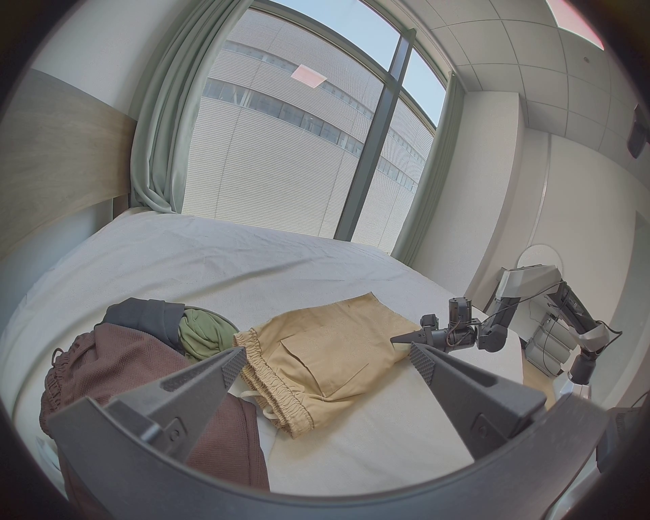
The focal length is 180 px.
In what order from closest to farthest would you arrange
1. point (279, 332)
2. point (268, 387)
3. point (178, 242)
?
1. point (268, 387)
2. point (279, 332)
3. point (178, 242)

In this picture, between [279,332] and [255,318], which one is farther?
[255,318]

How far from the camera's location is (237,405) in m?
0.167

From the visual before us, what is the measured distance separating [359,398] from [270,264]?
1.646 ft

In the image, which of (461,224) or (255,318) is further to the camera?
(461,224)

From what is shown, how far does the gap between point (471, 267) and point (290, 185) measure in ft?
6.620

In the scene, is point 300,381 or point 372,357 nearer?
point 300,381

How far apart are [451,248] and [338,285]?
1854 millimetres

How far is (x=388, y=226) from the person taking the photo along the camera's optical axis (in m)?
1.840

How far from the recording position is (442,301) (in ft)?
2.725

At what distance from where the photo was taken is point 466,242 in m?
1.648

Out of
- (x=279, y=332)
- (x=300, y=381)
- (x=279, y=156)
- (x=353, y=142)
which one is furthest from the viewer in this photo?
(x=353, y=142)

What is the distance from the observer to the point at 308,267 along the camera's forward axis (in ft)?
2.350

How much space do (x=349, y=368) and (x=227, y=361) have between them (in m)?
0.248

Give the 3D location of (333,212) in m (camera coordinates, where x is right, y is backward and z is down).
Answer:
(0.082, -1.544, -0.432)

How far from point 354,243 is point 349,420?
4.791ft

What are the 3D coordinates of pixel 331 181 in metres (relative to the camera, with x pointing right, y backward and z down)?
(0.056, -1.391, -0.659)

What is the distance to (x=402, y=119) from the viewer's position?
54.50 inches

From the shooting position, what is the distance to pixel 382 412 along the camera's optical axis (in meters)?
0.229

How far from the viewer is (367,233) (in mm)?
1737

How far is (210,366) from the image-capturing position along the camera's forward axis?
2.42 inches

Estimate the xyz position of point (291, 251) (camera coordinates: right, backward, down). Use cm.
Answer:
(-15.7, -83.2, -4.2)

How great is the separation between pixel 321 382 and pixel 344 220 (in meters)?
1.480
